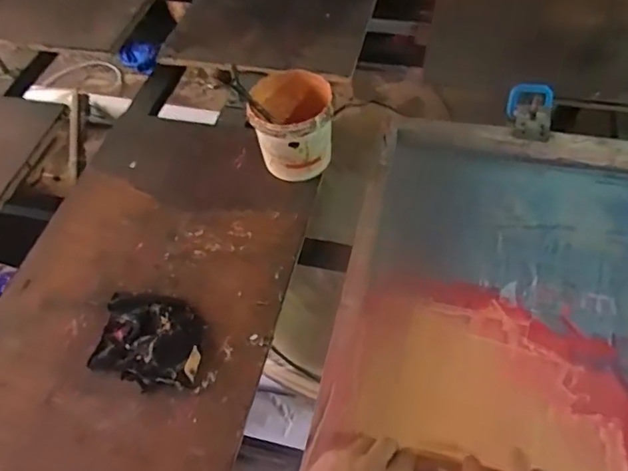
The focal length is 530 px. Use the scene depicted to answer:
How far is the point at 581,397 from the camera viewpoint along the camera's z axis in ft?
2.026

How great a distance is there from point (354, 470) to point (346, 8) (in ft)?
3.305

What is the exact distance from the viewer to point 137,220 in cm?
80.7

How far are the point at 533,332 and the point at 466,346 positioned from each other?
86mm

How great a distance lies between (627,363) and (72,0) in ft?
4.546

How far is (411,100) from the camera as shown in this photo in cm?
252.7

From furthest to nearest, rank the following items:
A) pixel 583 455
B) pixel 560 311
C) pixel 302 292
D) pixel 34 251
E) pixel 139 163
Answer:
1. pixel 302 292
2. pixel 139 163
3. pixel 34 251
4. pixel 560 311
5. pixel 583 455

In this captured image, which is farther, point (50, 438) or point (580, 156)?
point (580, 156)

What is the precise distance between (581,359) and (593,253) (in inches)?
6.56

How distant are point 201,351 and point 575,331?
476mm

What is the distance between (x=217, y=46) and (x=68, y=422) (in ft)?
2.602

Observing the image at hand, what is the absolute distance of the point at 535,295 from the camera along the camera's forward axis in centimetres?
70.1

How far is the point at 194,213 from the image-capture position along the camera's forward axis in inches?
32.71

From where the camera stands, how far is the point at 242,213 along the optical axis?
0.818 metres

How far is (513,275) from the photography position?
72.1cm

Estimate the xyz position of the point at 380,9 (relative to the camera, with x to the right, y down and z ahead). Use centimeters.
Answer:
(32.2, -108.8, 253.5)

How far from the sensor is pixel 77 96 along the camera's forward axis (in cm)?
225.5

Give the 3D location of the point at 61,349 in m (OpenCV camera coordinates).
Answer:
(-0.334, 0.151, 0.697)

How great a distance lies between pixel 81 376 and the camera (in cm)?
69.1

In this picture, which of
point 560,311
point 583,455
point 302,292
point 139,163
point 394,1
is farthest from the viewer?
point 394,1

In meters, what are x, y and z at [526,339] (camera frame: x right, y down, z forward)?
(0.268, 0.132, 0.665)

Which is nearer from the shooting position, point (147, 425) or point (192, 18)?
point (147, 425)

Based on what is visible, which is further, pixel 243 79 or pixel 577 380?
pixel 243 79
